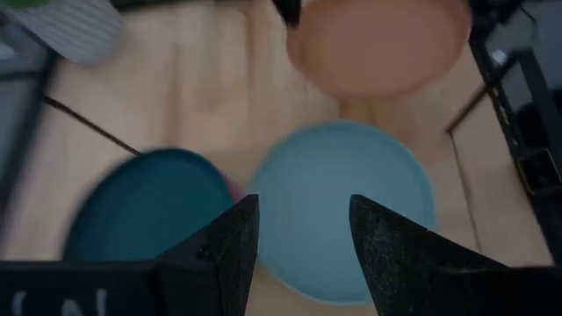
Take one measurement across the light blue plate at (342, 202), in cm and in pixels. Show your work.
Physical size ≈ 19.6 cm
Edge pixels: (274, 274), (397, 141)
Apparent size = √((397 − 274)² + (274 − 141)²) = 181 px
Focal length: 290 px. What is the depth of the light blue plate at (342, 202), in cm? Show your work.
Distance from the camera = focal length × physical size ÷ apparent size = 290 × 19.6 ÷ 181 = 31.4 cm
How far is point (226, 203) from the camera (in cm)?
28.3
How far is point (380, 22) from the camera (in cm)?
32.5
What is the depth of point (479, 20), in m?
0.422
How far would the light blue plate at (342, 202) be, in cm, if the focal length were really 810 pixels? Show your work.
Distance from the camera = focal length × physical size ÷ apparent size = 810 × 19.6 ÷ 181 = 87.7 cm
